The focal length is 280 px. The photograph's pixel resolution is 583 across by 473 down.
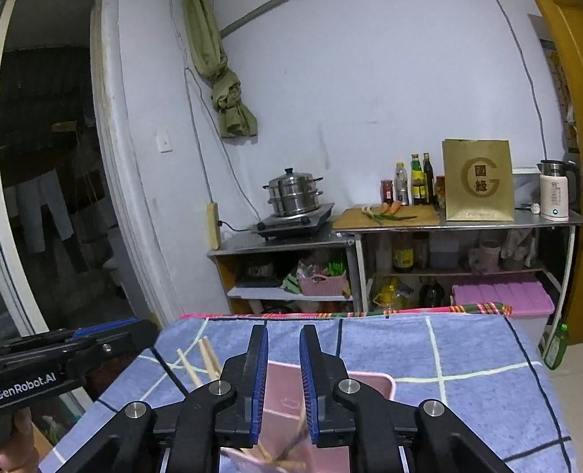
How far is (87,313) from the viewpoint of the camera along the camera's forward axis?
2.493 metres

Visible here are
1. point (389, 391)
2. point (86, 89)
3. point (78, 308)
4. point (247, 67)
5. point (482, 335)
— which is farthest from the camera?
point (78, 308)

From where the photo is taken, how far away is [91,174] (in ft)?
7.707

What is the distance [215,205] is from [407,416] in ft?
4.579

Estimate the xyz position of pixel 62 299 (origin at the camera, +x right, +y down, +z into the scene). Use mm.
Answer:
(-2737, 668, 2389)

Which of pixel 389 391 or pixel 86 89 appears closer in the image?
pixel 389 391

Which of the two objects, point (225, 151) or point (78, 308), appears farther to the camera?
point (78, 308)

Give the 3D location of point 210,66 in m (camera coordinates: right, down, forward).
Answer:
(-0.447, -0.988, 1.307)

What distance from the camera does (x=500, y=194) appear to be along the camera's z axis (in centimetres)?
81.5

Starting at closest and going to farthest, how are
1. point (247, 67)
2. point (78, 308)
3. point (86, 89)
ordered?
point (247, 67) < point (86, 89) < point (78, 308)

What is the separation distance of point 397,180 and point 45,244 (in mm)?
3102

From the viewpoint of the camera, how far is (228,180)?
155.3cm

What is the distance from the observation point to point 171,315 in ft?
3.904

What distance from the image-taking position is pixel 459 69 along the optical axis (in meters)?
1.047

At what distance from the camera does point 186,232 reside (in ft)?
4.088

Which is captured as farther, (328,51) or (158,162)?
(328,51)

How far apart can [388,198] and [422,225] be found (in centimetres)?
45.5

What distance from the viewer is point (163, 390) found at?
40.0 centimetres

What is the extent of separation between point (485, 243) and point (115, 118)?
1884mm

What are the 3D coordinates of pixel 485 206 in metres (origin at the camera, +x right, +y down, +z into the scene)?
(0.740, -0.135, 0.861)

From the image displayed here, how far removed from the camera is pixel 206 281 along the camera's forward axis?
1351 millimetres

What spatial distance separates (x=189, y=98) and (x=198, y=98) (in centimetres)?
7.8

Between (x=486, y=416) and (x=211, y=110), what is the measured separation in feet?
5.651
